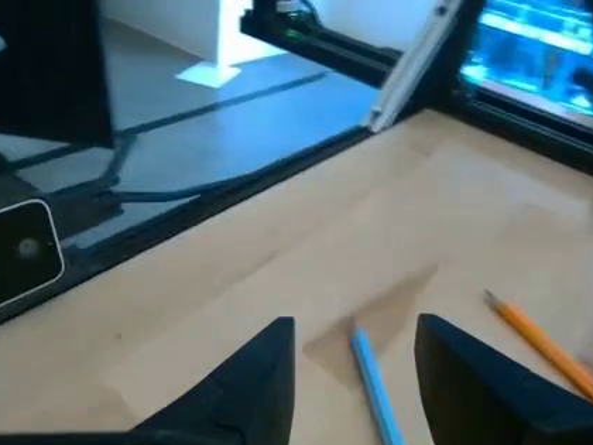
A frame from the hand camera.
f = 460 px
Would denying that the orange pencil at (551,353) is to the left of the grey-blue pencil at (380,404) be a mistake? no
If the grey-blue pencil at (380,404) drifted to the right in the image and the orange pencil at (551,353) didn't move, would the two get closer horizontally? yes
